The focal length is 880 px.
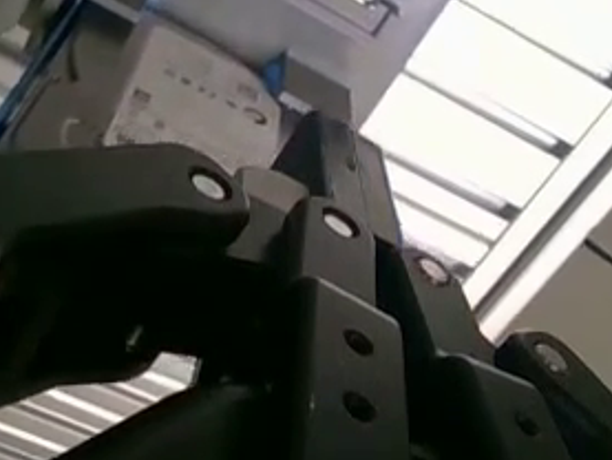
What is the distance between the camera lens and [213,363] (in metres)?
0.110

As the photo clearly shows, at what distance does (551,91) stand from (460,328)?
11.52 inches

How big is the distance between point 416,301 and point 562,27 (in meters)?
0.286

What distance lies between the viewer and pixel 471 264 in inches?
17.19

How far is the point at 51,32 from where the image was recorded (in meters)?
0.312

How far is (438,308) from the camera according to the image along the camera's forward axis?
0.377ft

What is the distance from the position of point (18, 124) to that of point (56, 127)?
0.013 m

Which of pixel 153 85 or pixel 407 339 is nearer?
pixel 407 339

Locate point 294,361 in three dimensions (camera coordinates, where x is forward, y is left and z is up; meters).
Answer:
(0.086, 0.001, -0.013)

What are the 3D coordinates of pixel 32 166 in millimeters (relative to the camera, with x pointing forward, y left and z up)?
(96, 30, 7)

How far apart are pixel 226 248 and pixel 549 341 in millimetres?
46

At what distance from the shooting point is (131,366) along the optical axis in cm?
10.4

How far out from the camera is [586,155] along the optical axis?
40.3cm

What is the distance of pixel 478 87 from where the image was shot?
382mm

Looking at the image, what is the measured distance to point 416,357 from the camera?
0.107m

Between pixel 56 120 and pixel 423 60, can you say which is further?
pixel 423 60

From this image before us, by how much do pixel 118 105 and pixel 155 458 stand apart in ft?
0.739

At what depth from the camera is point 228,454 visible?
0.081 meters

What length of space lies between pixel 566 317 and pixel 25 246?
1501 millimetres

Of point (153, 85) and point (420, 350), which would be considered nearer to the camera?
point (420, 350)

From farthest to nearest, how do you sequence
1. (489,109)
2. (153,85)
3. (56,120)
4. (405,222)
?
(405,222) > (489,109) > (153,85) > (56,120)

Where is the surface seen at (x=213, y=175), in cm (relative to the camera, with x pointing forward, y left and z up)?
(11.5, 1.2, 0.7)

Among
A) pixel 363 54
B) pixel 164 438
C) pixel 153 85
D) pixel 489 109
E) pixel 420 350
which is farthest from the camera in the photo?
pixel 489 109
